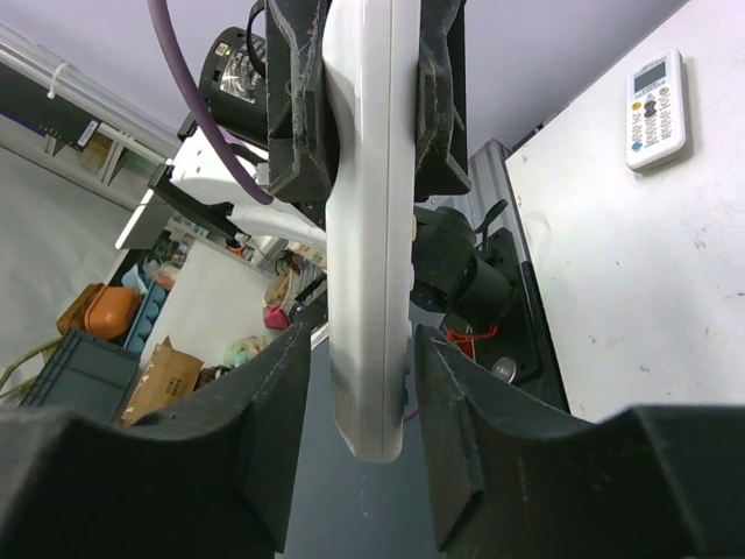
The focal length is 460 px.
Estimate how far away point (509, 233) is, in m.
0.529
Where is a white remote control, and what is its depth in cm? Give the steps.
Location: (655, 117)
Endpoints: (627, 111), (683, 108)
Size in pixels = sqrt((683 - 627)^2 + (111 - 108)^2) = 56 px
Real size ≈ 5.1 cm
Distance = focal length * real size / size in pixels = 460 * 5.1 / 56 = 41.9 cm
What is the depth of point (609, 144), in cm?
47.1
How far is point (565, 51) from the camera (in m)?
0.570
